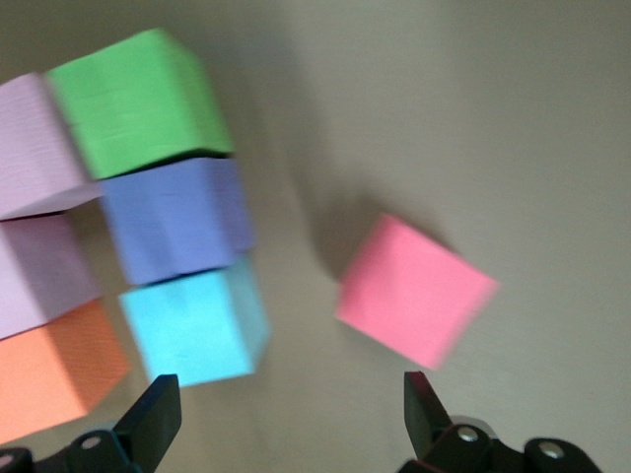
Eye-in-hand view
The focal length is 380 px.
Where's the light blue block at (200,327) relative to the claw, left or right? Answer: Left
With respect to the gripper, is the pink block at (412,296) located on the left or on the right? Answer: Right
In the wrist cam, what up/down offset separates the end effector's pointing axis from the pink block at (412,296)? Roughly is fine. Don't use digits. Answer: One inch up
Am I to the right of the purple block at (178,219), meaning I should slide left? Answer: Yes
